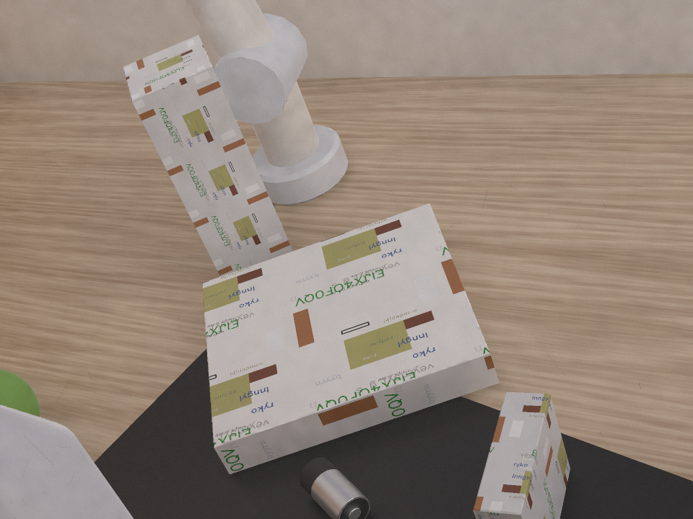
(1) Distance of the battery at (x=333, y=491) from the lens?
Solution: 69.8 centimeters
(2) From the camera, how far is the box at (x=524, y=462)?
Solution: 60.6 centimeters
(3) Pixel (x=190, y=315) and pixel (x=426, y=482): which one is nearer to the camera?
Solution: Pixel (x=426, y=482)
(4) Estimate the distance between the camera and pixel (x=55, y=57).
Solution: 140.1 centimeters
(5) What's the as-the-crow-flies distance from the battery at (x=333, y=491) to pixel (x=377, y=241)?
Solution: 25.2 centimeters
(6) the depth at pixel (x=377, y=241)?
Solution: 88.0 centimeters
